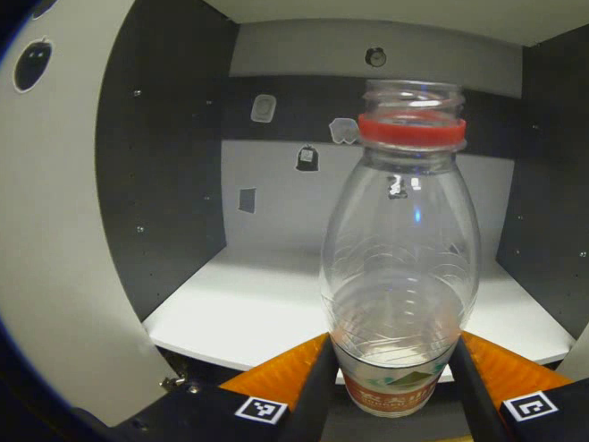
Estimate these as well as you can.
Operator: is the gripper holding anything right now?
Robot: yes, it's holding a clear, uncapped bottle near its base.
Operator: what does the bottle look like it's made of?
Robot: clear plastic
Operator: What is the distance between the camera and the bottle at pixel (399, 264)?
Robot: 3.1 in
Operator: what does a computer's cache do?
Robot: it keeps frequently used data close at hand so it can be reached faster.
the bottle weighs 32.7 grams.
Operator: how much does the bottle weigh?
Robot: the bottle weighs 32.7 grams.
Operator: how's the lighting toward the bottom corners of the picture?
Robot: pretty dark and shadowy
